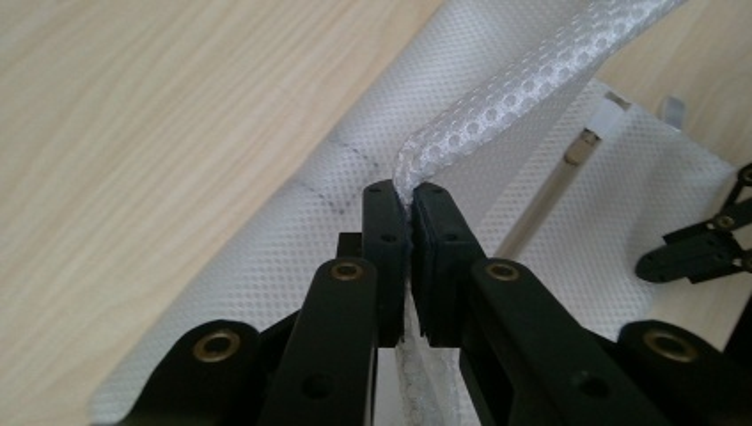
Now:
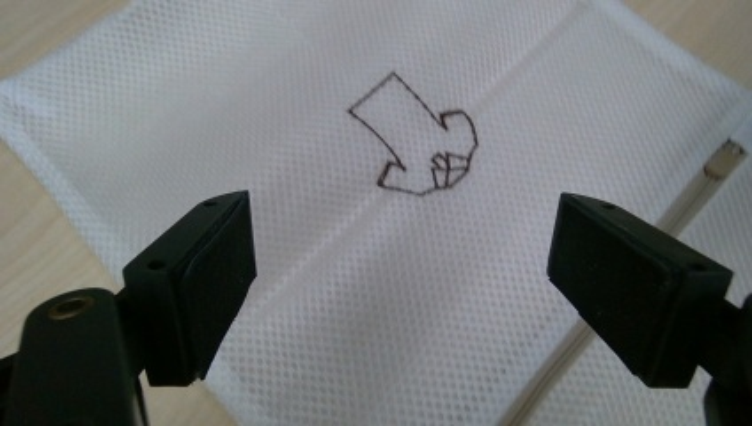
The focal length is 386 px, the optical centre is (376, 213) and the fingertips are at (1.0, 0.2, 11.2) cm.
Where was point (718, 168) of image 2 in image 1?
[576, 155]
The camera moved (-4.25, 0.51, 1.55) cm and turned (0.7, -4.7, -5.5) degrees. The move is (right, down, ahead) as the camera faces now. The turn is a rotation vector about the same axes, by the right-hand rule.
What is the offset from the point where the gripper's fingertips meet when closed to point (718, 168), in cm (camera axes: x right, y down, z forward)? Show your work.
Same point in image 1: (576, 155)
Lens distortion: small
With the camera's turn undone = (576, 155) rotated by (-0.7, 4.7, 5.5) degrees = (622, 179)
Shift in x = 622 − 718 = -96 px
Pixels from centre = 622 − 376 = 246 px
Depth = (focal length × move right − pixels from centre × move ahead) ÷ shift = (386 × (-4.25) − 246 × 1.55) ÷ (-96) = (-1640.5 − 381.3) ÷ (-96) = -2021.8 ÷ (-96) = 21.1 cm
Right of the camera ≈ 18.9 cm
Down from the camera ≈ -2.5 cm
Offset = (right, down, depth) − fingertips = (18.9, -2.5, 21.1) − (1.0, 0.2, 11.2) = (17.9, -2.7, 9.9) cm
Between the fingers? no
